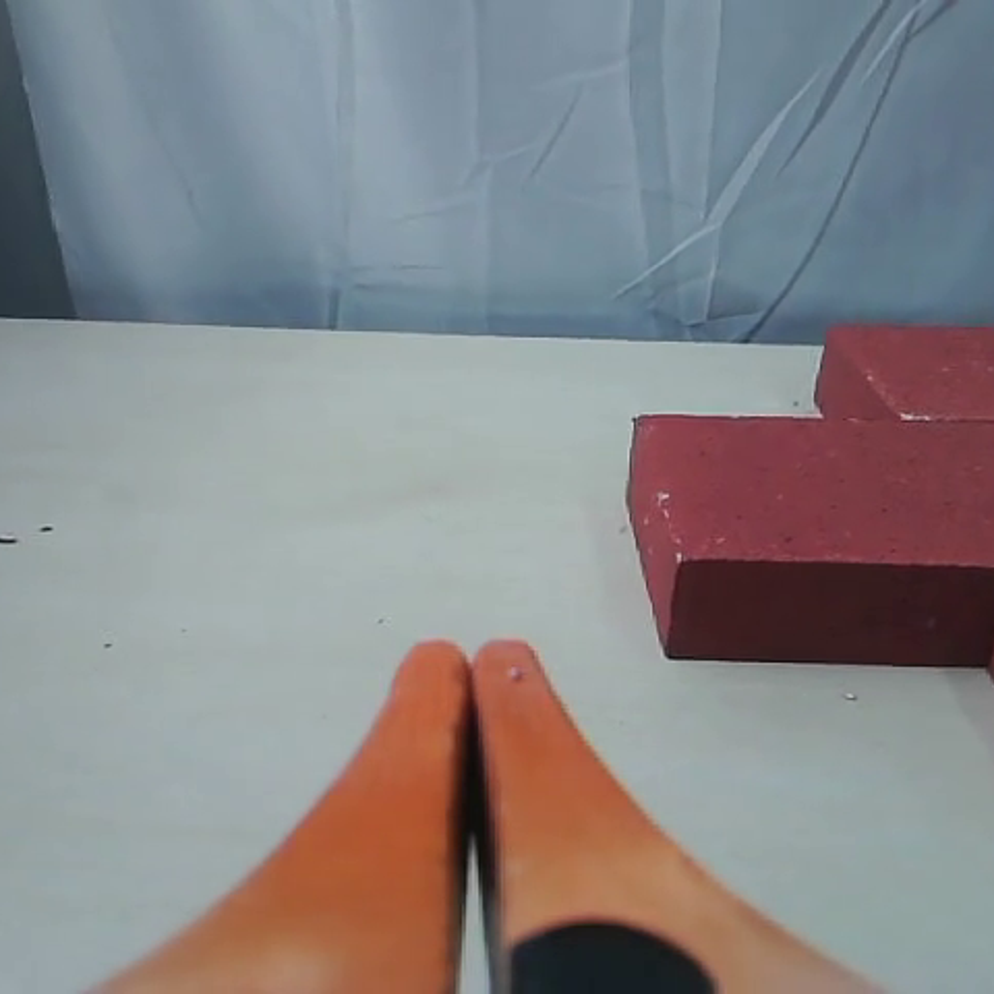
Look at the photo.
The approach-axis offset between the TCP and the red brick at 876,529 is 26.6 cm.
The lateral correction needed for the red brick at 876,529 is to the right.
